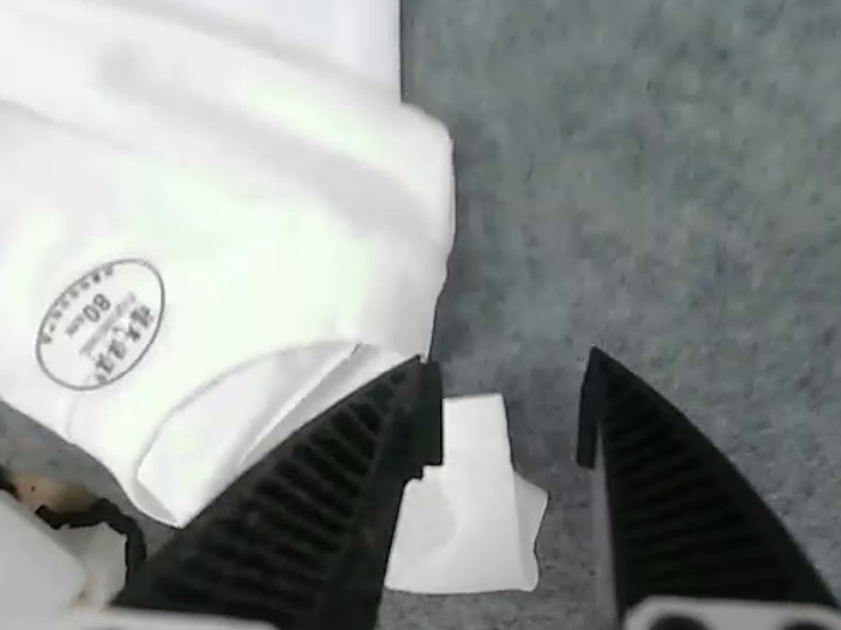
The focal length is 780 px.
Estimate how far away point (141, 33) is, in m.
0.17
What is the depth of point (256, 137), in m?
0.18
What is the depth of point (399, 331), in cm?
18.7
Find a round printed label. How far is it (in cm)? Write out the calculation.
Pixel: (100, 326)
Endpoints: (49, 378), (157, 270)
Apparent size = sqrt((157 - 49)**2 + (378 - 270)**2) = 153 px
Real size ~ 4.0 cm
Distance from the camera = focal length * real size / apparent size = 780 * 4.0 / 153 = 20.4 cm
